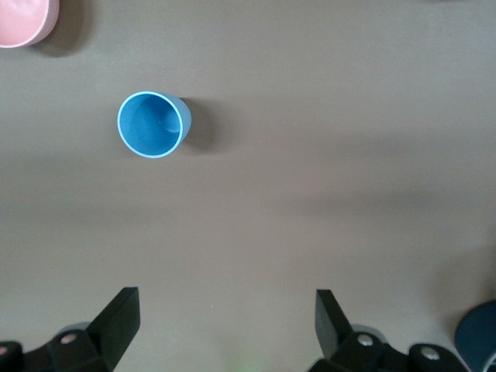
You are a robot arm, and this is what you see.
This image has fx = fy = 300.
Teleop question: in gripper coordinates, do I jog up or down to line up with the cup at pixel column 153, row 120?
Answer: up
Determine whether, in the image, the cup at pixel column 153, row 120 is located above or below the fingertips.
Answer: above
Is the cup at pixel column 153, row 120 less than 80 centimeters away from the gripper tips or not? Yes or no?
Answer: yes
